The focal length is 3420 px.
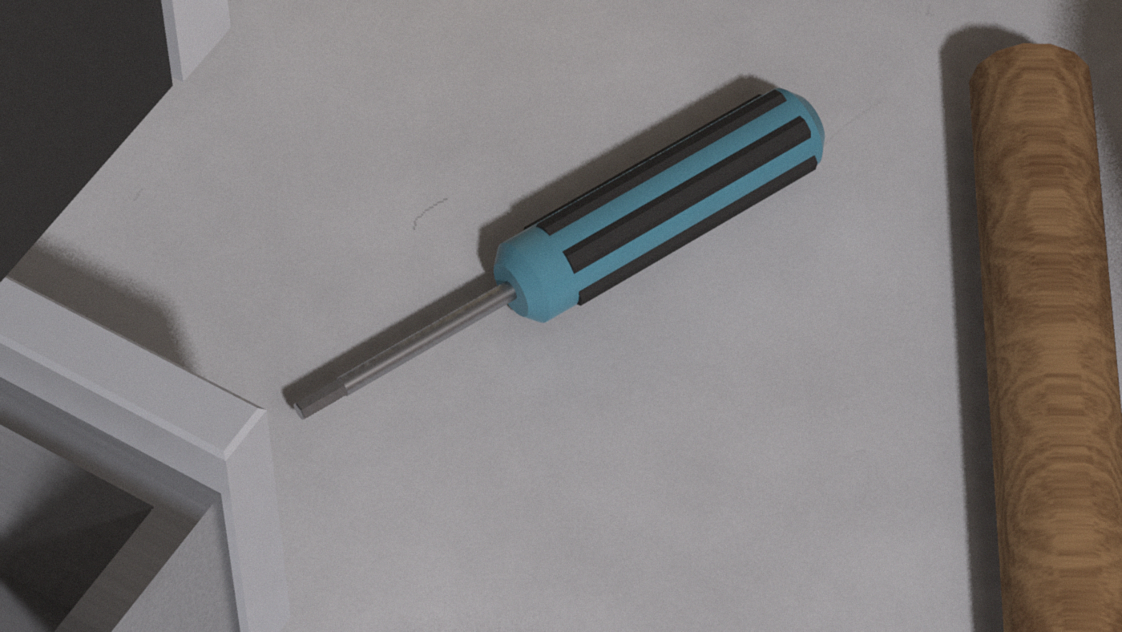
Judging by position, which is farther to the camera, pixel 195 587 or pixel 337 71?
pixel 337 71

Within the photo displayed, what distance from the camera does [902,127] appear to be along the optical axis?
70.8cm

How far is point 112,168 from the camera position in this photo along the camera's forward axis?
701 mm

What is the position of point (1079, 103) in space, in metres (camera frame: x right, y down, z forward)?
(0.103, -0.042, 0.682)

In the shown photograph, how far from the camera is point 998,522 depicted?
63.4cm

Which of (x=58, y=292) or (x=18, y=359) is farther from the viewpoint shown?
(x=58, y=292)

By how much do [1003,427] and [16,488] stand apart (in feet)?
0.601

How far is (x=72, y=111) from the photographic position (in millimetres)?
467

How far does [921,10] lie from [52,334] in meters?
0.230

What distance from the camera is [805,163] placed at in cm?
68.9

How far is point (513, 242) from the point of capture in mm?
668

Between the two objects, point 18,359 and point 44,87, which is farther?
point 18,359

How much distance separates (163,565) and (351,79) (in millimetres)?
175

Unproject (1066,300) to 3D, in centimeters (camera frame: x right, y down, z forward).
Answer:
(9.6, -0.3, 65.0)

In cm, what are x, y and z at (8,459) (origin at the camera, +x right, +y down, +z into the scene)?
(-9.5, 2.5, 59.1)

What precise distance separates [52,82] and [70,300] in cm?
22.6

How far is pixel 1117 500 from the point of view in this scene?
2.060ft

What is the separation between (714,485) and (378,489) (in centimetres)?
6.4

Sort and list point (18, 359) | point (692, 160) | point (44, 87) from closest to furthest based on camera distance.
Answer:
1. point (44, 87)
2. point (18, 359)
3. point (692, 160)

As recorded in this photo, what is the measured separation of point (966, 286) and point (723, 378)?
0.054 m

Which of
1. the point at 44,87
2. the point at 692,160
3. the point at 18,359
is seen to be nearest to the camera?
the point at 44,87

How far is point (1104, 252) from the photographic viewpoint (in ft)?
2.181

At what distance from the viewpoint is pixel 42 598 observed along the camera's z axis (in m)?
0.626
